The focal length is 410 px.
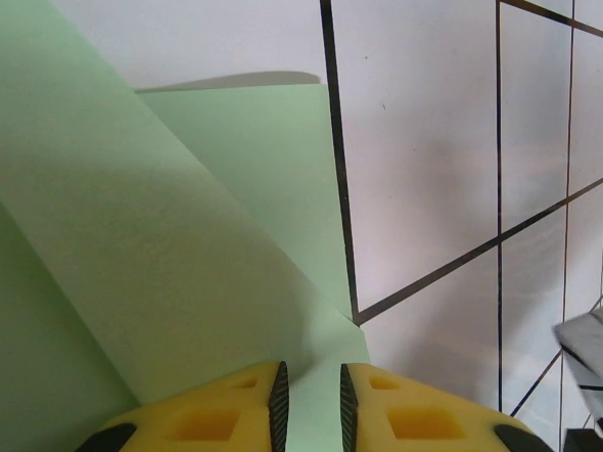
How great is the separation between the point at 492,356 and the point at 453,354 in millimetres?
40

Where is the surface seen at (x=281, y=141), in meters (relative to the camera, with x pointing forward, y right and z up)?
(0.093, -0.005, 0.019)

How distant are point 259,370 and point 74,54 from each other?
0.066 metres

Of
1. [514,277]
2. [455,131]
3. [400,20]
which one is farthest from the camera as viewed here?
[514,277]

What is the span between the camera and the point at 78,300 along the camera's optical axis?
0.065m

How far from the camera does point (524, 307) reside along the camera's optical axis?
0.209m

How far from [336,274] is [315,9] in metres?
0.066

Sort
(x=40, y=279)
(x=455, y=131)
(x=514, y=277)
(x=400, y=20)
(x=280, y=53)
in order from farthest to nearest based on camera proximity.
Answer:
1. (x=514, y=277)
2. (x=455, y=131)
3. (x=400, y=20)
4. (x=280, y=53)
5. (x=40, y=279)

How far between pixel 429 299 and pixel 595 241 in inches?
9.36

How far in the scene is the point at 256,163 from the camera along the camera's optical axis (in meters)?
0.089

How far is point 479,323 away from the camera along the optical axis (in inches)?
6.81

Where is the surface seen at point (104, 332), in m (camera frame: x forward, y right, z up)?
(0.067, -0.033, -0.018)

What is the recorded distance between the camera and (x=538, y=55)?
19.4 centimetres

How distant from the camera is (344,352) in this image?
0.110m

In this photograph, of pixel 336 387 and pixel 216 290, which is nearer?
pixel 216 290

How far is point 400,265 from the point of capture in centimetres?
12.9

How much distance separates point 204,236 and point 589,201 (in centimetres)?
29.8

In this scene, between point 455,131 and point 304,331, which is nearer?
point 304,331

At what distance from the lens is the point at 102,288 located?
67 mm

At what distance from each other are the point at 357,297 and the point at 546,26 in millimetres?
178

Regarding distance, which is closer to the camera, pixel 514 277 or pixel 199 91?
pixel 199 91

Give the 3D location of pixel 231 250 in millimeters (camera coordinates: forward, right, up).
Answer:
(83, -14, -5)

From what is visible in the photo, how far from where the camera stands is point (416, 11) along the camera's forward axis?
12.4 cm
